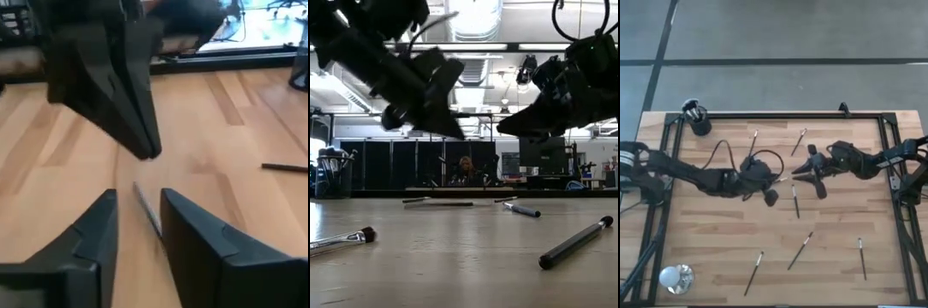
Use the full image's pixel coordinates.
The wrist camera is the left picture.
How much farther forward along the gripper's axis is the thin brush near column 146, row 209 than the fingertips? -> ~0.134 metres
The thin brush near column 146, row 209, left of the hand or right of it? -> Right
